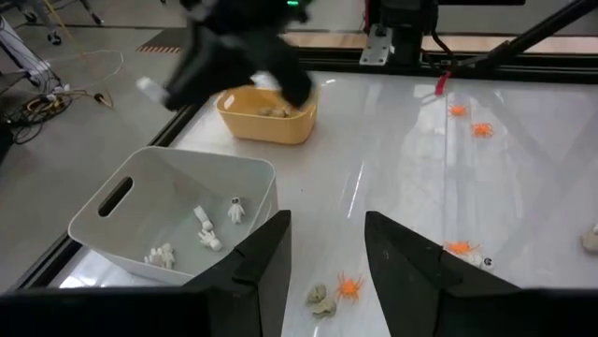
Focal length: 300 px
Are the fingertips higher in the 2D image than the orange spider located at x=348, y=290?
Yes.
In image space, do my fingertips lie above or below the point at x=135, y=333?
The fingertips appear above the point at x=135, y=333 in the photo.
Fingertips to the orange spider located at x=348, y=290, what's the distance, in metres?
The gap is 0.228m.
